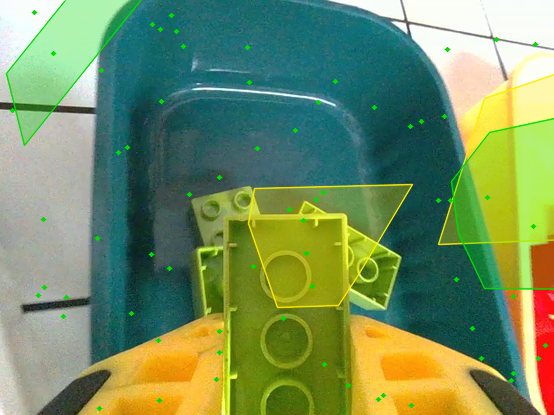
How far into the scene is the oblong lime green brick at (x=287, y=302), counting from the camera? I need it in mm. 85 mm
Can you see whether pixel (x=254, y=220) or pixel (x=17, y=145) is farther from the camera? Pixel (x=17, y=145)
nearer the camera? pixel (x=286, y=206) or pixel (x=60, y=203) Pixel (x=60, y=203)
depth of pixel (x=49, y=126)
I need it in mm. 173 mm
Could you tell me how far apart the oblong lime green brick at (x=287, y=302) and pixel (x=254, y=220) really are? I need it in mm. 22 mm
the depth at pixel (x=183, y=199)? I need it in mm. 181 mm
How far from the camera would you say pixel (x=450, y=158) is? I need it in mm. 171 mm
